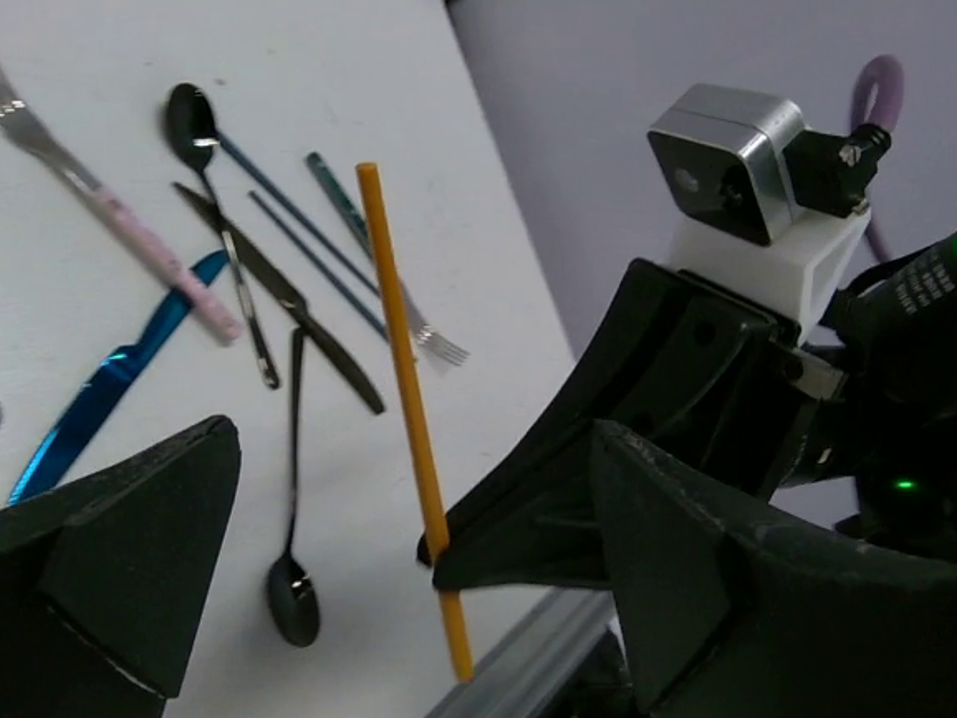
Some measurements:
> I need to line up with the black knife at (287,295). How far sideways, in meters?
0.101 left
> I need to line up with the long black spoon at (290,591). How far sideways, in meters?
0.079 left
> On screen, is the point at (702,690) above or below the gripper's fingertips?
below
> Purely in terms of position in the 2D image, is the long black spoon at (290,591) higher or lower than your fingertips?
lower
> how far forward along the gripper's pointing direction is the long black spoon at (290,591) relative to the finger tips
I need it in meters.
0.053
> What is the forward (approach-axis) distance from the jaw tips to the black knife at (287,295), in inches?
9.7
